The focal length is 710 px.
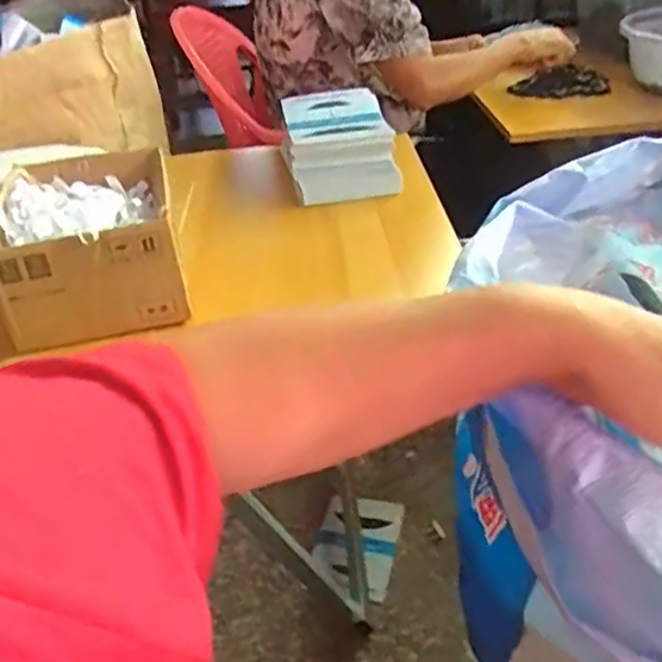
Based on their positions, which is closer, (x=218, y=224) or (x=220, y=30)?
(x=218, y=224)

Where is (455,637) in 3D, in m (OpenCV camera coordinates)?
(0.171, 0.423, 0.976)

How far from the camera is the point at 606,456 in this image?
0.957 ft

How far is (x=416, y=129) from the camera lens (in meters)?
1.404

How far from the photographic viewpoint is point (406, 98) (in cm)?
124.3

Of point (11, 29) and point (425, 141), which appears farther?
point (425, 141)

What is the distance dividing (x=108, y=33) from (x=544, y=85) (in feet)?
2.724

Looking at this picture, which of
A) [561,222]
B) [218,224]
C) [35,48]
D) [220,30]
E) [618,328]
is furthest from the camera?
[220,30]

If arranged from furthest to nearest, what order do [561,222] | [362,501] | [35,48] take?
[362,501]
[35,48]
[561,222]

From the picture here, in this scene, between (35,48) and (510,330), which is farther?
(35,48)

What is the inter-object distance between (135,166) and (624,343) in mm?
626

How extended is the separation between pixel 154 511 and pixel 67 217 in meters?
0.462

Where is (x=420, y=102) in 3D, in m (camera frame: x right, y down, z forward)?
(0.161, -0.408, 1.265)

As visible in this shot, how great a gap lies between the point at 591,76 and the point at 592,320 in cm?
118.9

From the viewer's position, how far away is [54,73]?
1.008 metres

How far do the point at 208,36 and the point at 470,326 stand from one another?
1.513m

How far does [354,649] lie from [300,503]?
1.008ft

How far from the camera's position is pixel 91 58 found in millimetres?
1026

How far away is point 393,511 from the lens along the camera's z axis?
1182mm

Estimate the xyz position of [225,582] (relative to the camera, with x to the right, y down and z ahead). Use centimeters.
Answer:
(-16.1, 38.5, 108.3)

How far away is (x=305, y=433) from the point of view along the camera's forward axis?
0.974ft

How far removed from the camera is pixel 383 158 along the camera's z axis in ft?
2.767

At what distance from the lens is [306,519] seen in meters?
1.223
